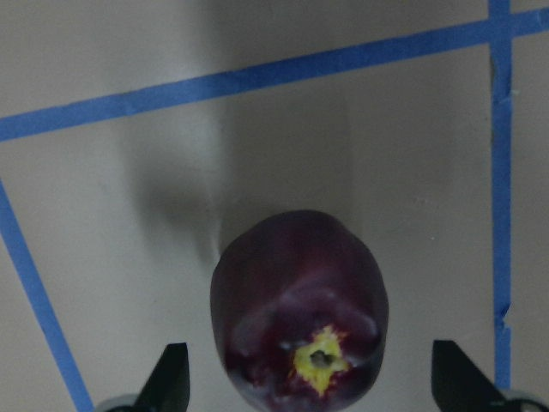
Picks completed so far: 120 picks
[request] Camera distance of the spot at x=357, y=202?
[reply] 197 millimeters
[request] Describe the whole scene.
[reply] A shiny, dark purple, fruit-like object rests on a pale grey surface, with a yellow-green patch around a small dark hollow. Strips of blue tape run across the top and down both sides. Dark gripper fingertips show at the bottom edge, on either side of the object.
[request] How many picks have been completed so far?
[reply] 120 picks
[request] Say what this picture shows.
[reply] A dark purple, round fruit-like object with a yellow-green patch sits on a pale surface marked with blue tape.
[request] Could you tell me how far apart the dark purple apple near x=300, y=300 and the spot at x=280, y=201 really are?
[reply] 73 millimeters
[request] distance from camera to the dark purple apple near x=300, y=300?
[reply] 130 millimeters
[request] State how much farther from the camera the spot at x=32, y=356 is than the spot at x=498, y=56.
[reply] 30 millimeters
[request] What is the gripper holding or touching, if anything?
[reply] It doesn't appear to be holding anything.
